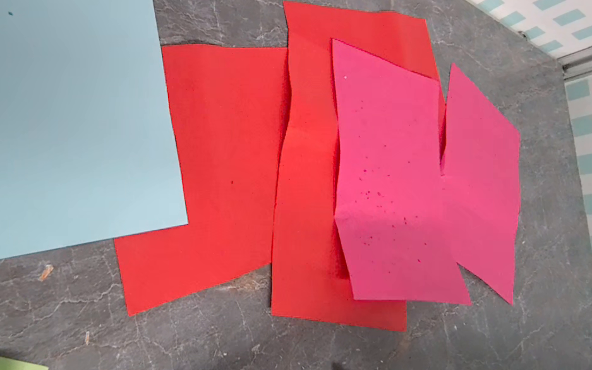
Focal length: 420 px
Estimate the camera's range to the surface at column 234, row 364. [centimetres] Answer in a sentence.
Relative to the camera, the surface at column 234, row 364 sits at a depth of 26.9 centimeters.
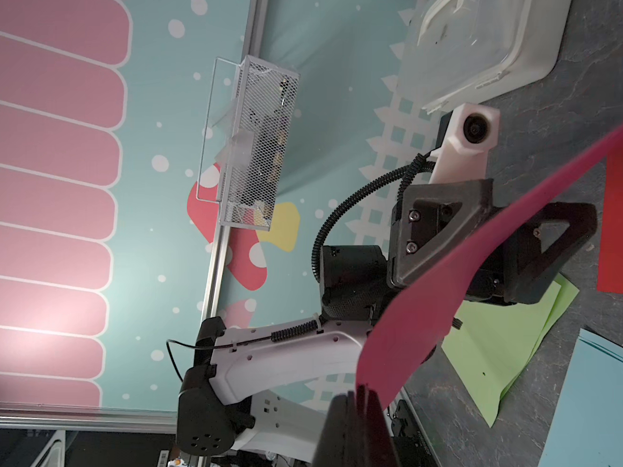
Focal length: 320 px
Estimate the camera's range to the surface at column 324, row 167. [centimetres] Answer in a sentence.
Relative to the camera, the surface at column 324, row 167 sits at a depth of 69.5 centimeters.
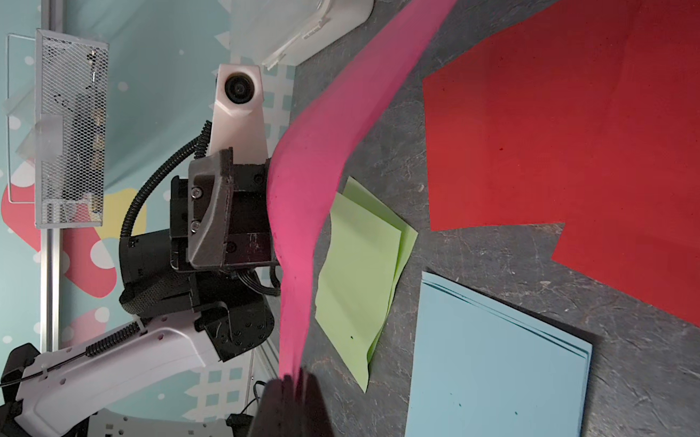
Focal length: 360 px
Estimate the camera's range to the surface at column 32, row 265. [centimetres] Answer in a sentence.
Relative to the camera, the surface at column 32, row 265 sits at a depth of 55.8 centimeters.
